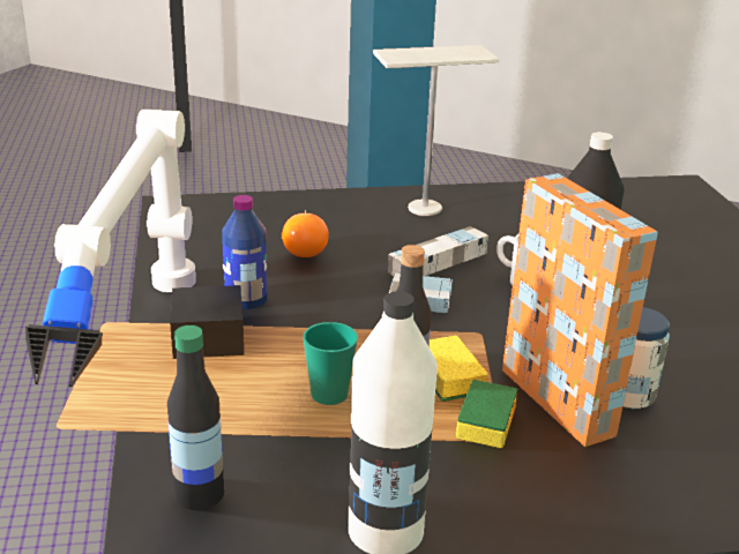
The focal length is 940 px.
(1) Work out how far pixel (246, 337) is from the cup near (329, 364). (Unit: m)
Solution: Measured in 3D, the distance from pixel (246, 337) to the cup near (329, 364) is 0.23 m.
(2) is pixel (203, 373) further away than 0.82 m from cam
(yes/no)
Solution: yes
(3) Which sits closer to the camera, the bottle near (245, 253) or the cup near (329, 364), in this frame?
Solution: From the camera's viewpoint, the closer of the bottle near (245, 253) and the cup near (329, 364) is the cup.
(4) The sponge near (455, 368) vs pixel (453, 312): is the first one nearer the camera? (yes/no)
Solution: yes
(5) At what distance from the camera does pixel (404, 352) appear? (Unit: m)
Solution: The image puts pixel (404, 352) at a depth of 0.95 m.
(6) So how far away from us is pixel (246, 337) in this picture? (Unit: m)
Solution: The depth of pixel (246, 337) is 1.45 m.
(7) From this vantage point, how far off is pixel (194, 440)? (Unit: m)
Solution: The camera sees pixel (194, 440) at a depth of 1.07 m.
